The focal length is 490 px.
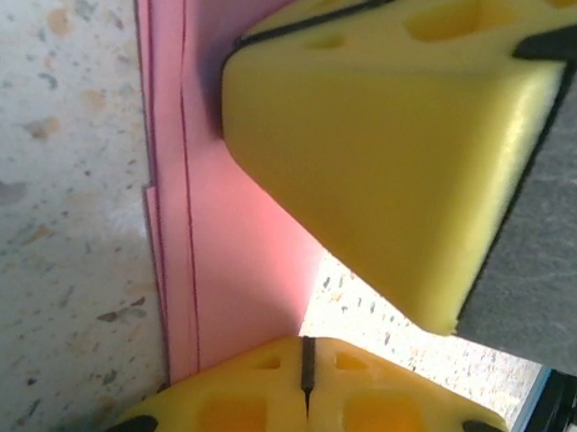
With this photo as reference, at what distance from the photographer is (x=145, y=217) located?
0.065 metres

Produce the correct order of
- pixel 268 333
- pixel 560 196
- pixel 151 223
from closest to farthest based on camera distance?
pixel 560 196 → pixel 151 223 → pixel 268 333

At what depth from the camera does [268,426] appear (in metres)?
0.063

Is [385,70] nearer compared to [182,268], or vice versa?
[385,70]

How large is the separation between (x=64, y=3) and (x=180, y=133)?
0.021m

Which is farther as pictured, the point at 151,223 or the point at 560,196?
the point at 151,223

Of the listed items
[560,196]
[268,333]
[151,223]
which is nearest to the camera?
[560,196]

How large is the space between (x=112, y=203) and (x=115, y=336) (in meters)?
0.019

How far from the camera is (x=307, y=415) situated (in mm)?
65

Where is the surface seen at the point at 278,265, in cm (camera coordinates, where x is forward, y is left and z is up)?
(8.8, 0.2, -0.9)

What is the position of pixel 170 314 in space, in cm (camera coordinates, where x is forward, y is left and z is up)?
(7.2, 1.7, -1.4)

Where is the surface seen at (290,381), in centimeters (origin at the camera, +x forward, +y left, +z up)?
(7.4, 0.0, -2.5)

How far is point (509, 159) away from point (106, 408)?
0.060 m

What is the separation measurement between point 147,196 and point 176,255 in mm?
11

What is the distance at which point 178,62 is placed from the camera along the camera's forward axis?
62 millimetres

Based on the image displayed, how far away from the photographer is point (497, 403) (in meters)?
0.256

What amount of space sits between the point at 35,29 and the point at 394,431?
0.070 metres

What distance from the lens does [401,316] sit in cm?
13.5

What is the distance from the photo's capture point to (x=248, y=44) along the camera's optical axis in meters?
0.063

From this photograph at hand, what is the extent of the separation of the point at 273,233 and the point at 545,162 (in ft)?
0.165

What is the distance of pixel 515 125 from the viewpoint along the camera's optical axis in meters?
0.039

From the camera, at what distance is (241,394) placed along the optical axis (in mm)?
71

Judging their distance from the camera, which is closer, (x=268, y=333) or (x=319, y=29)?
(x=319, y=29)
